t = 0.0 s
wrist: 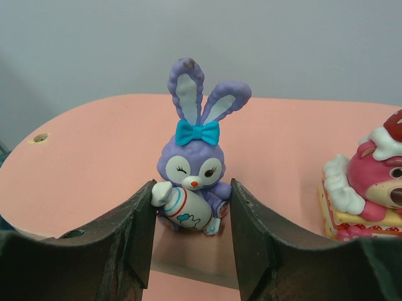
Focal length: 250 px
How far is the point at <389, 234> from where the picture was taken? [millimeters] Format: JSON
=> {"value_mm": 120}
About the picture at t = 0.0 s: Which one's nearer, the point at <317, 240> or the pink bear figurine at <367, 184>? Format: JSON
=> {"value": "point at <317, 240>"}
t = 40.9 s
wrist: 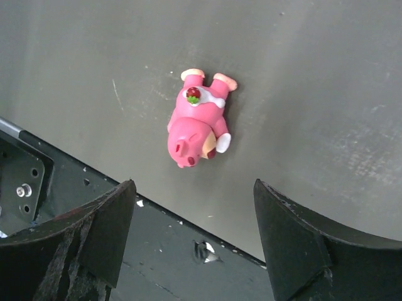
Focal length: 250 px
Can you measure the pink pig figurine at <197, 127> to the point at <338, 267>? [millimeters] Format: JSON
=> {"value_mm": 108}
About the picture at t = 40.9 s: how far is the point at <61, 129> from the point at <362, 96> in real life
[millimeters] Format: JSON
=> {"value_mm": 238}
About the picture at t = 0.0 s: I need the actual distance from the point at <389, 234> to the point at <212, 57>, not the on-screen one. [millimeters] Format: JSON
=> {"value_mm": 413}
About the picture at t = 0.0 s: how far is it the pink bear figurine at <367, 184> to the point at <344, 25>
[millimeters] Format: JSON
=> {"value_mm": 383}
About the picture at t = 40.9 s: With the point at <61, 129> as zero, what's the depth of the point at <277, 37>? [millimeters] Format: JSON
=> {"value_mm": -65}
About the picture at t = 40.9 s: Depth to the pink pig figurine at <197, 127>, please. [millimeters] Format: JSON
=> {"value_mm": 152}
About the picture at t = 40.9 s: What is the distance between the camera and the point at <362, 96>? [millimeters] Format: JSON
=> {"value_mm": 148}
